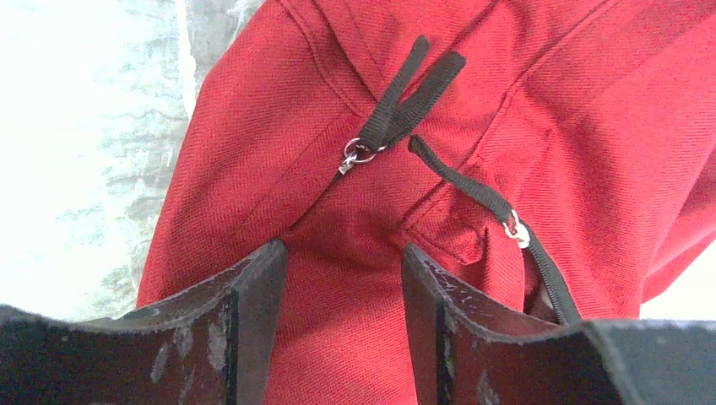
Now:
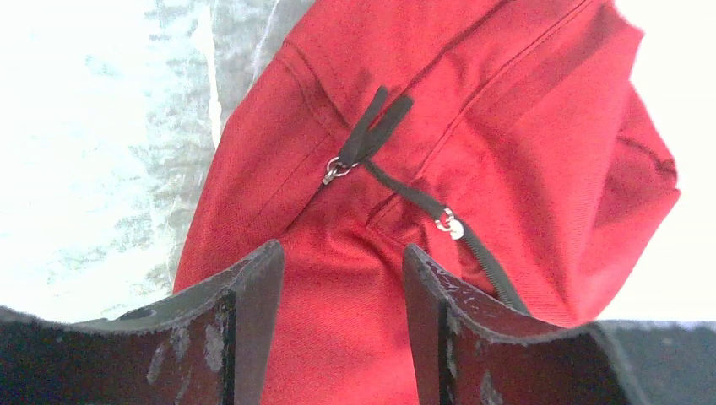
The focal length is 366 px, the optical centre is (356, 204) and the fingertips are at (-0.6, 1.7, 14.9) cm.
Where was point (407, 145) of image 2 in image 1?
[454, 121]
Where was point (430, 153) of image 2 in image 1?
[484, 132]
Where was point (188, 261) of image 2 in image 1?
[159, 262]
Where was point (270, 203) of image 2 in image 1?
[269, 195]
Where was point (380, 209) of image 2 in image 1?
[418, 206]
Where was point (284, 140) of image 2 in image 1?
[283, 110]
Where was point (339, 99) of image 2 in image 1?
[360, 57]
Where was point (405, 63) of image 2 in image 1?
[451, 7]
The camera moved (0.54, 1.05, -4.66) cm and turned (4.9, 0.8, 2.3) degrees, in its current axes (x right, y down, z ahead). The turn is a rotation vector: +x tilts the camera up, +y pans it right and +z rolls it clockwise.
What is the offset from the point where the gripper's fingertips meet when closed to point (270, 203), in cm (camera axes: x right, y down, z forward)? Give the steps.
Same point in image 1: (269, 195)
Lens distortion: small
With the camera's turn undone = (269, 195) rotated by (-4.9, -0.8, -2.3) degrees = (264, 230)
Shift in y = 230 - 203 = 27 px
Pixels from centre = 230 - 204 = 26 px
Depth = (focal length · move down - pixels from centre · move ahead) / shift = (366 · 1.05 - 26 · (-4.66)) / 27 = (384.3 - (-121.16)) / 27 = 505.46 / 27 = 18.7 cm
Right of the camera = (x - centre x) · depth / focal length = (270 - 356) · 18.7 / 366 = -4.4 cm
Down from the camera = (y - centre y) · depth / focal length = (203 - 204) · 18.7 / 366 = -0.1 cm
Offset = (right, down, depth) - fingertips = (-4.4, -0.1, 18.7) - (-0.6, 1.7, 14.9) = (-3.8, -1.8, 3.8) cm
Is that point where the fingertips would close? no
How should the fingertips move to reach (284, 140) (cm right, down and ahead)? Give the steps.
Same point in image 1: (283, 110)
Lens distortion: small
With the camera's turn undone = (283, 110) rotated by (-4.9, -0.8, -2.3) degrees = (276, 146)
Shift in x = 276 - 284 = -8 px, too small to triangulate
Depth by eye ≈ 17.8 cm
Right of the camera = (x - centre x) · depth / focal length = (284 - 356) · 17.8 / 366 = -3.5 cm
Down from the camera = (y - centre y) · depth / focal length = (140 - 204) · 17.8 / 366 = -3.1 cm
Offset = (right, down, depth) - fingertips = (-3.5, -3.1, 17.8) - (-0.6, 1.7, 14.9) = (-2.9, -4.8, 2.9) cm
Is that point where the fingertips would close? no
